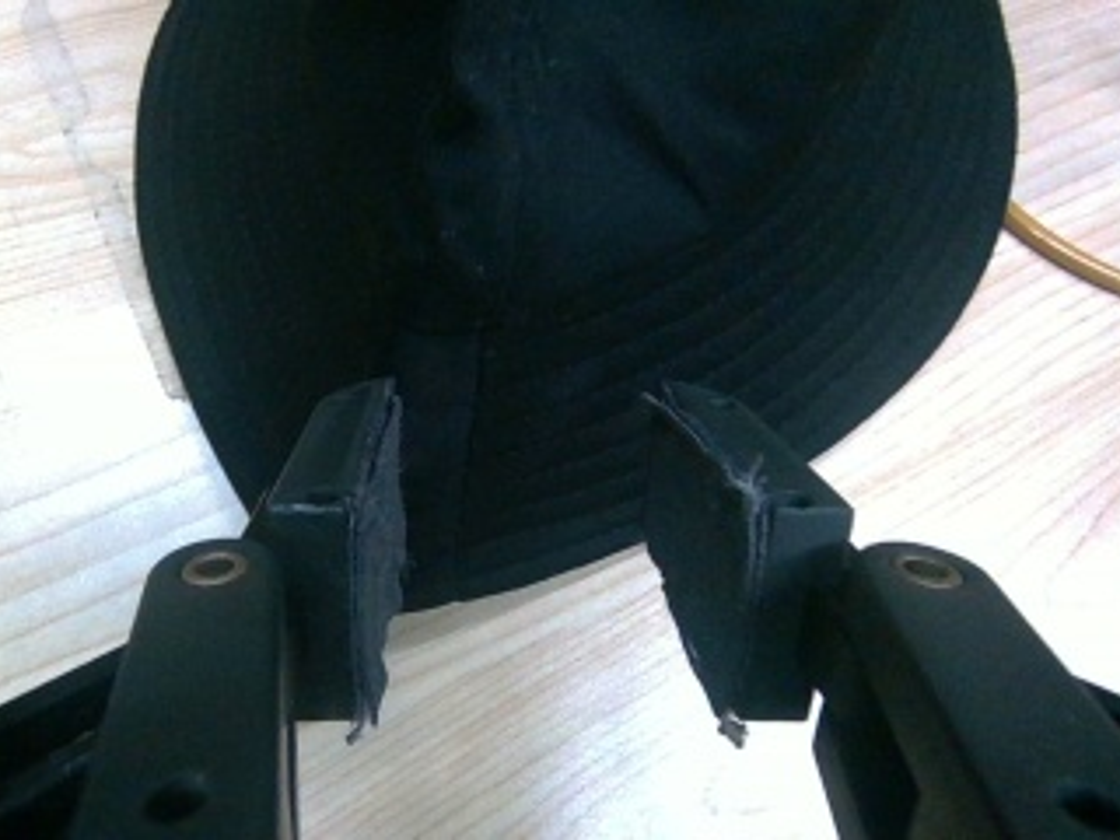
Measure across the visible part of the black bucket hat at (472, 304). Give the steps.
Actual size ≈ 21.3 cm
Opposite edges: (159, 304), (964, 304)
Size in pixels = 964 - 159 = 805 px
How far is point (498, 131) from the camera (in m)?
0.132
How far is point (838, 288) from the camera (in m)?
0.189
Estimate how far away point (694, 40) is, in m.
0.141
